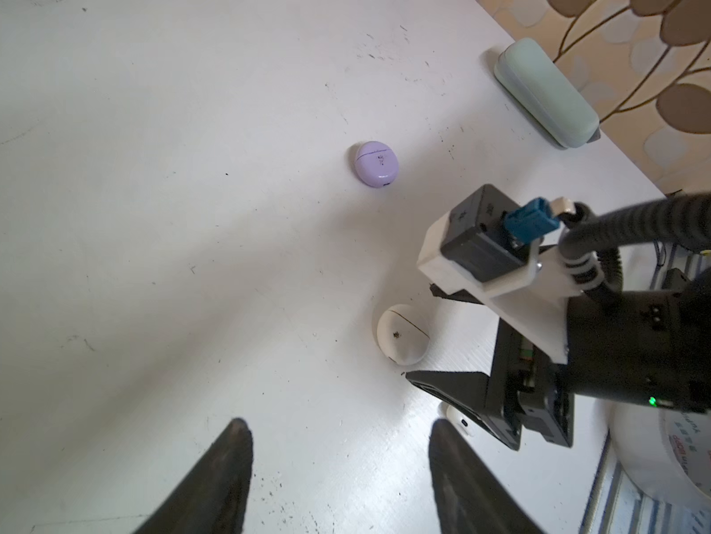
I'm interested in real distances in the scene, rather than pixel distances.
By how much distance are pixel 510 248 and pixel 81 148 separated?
328 mm

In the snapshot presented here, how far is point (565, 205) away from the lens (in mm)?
131

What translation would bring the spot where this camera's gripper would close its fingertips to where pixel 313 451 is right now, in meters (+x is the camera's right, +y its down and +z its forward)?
(-0.027, 0.080, 0.131)

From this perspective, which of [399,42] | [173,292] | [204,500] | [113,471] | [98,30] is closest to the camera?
[204,500]

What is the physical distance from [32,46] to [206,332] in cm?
29.3

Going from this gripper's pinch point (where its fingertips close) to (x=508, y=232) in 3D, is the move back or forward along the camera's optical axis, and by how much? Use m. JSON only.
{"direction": "forward", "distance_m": 0.048}

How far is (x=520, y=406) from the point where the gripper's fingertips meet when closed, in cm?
12.4

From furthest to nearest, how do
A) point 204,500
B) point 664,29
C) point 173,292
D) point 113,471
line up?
point 664,29 > point 173,292 > point 113,471 > point 204,500

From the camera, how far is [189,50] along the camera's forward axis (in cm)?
31.0

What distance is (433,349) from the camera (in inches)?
11.40

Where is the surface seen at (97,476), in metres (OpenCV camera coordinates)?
(-0.162, 0.122, 0.178)

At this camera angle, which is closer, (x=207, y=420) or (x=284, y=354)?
(x=207, y=420)

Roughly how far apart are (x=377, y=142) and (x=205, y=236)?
0.200 m

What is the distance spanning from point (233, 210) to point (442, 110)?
0.318m

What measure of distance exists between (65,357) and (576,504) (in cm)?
43.9

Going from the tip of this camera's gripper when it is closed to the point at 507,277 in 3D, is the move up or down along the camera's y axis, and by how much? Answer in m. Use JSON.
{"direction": "up", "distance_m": 0.046}

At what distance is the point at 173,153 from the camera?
265 millimetres

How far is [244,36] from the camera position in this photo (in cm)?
34.2

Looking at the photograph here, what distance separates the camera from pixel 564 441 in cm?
18.1

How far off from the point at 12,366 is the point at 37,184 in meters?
0.128

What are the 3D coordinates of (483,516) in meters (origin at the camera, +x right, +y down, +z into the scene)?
(0.026, 0.049, 0.063)

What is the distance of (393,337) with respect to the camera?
256mm

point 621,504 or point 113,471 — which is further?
point 621,504

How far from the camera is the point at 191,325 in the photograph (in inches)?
8.83

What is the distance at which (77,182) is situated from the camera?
0.755 feet

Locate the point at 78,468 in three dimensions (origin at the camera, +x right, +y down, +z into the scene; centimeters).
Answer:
(-17.2, 11.7, 17.7)

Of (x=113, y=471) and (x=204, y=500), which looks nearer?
(x=204, y=500)
